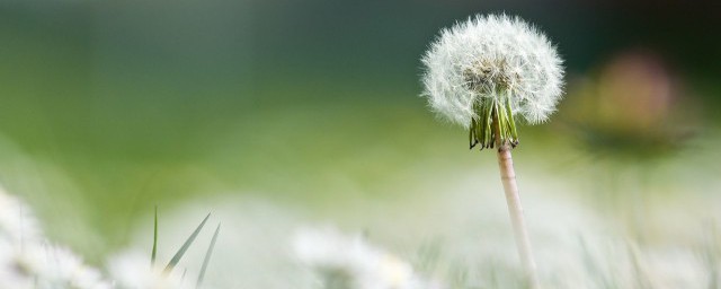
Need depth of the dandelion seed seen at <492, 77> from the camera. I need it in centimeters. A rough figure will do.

42 centimeters

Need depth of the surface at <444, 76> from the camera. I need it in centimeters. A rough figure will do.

44 centimeters

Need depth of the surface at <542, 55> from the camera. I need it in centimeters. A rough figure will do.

45 centimeters

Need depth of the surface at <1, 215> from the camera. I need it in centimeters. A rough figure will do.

43 centimeters

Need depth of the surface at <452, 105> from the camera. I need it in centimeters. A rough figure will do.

43 centimeters

